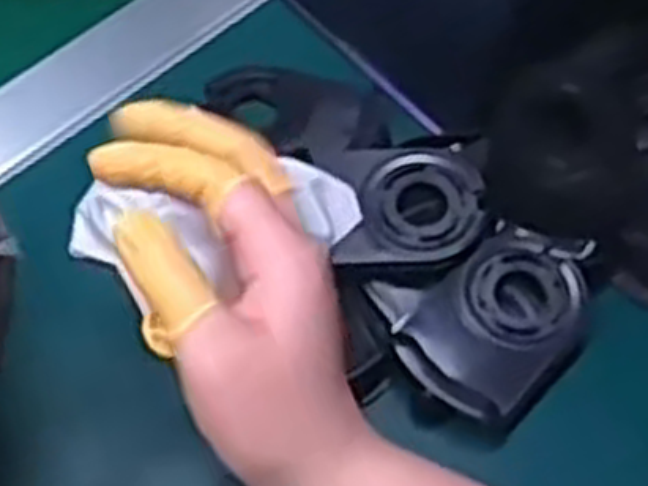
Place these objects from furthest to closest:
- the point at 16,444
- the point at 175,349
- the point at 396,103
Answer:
the point at 396,103 → the point at 16,444 → the point at 175,349

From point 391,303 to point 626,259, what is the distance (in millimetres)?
103

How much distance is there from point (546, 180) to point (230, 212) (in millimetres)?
165

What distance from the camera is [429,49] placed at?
0.548m

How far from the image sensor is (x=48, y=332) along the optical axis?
50.5 centimetres

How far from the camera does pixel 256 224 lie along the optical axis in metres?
0.402

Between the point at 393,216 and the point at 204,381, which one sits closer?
the point at 204,381

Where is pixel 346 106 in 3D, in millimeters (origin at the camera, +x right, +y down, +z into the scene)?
(10, -61, 560)

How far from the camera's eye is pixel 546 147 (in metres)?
0.510

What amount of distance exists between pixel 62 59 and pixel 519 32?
0.230 meters

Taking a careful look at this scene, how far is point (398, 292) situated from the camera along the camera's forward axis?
0.513 metres

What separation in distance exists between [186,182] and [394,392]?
0.142 m

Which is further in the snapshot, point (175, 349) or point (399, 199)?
point (399, 199)

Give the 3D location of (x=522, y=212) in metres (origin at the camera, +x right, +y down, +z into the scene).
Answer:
(0.083, -0.013, 0.526)

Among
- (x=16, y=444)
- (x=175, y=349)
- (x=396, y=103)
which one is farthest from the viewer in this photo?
(x=396, y=103)

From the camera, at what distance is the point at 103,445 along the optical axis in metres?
0.489

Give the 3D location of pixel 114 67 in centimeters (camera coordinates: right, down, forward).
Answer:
(-10.0, -8.4, 59.4)

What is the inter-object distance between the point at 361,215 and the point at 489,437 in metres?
0.103

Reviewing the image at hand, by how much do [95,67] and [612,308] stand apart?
10.40 inches

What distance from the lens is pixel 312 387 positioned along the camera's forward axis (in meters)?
0.397

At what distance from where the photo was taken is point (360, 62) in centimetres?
59.1

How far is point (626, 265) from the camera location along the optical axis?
535 mm

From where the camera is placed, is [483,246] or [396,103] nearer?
[483,246]
